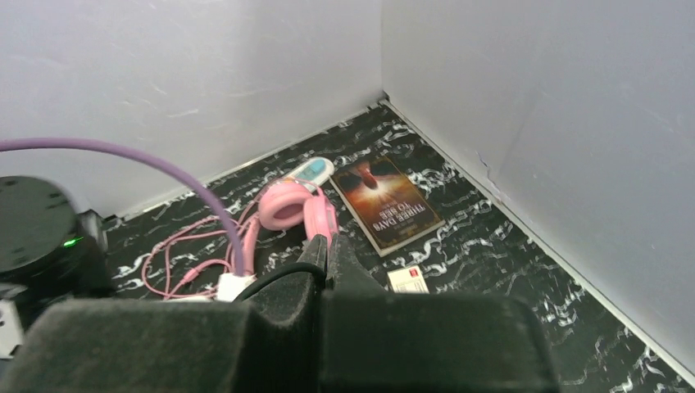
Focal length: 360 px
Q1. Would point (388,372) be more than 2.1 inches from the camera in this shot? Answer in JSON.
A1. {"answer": false}

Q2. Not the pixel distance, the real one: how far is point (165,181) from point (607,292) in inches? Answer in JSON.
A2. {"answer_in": 35.2}

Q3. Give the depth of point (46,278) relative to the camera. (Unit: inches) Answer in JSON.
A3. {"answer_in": 7.4}

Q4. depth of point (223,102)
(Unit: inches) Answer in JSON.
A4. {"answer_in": 29.2}

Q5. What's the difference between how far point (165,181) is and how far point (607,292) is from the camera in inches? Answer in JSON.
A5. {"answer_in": 8.7}

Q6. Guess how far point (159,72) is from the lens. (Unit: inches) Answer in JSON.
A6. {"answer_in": 25.0}

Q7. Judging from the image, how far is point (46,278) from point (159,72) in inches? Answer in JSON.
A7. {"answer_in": 21.7}

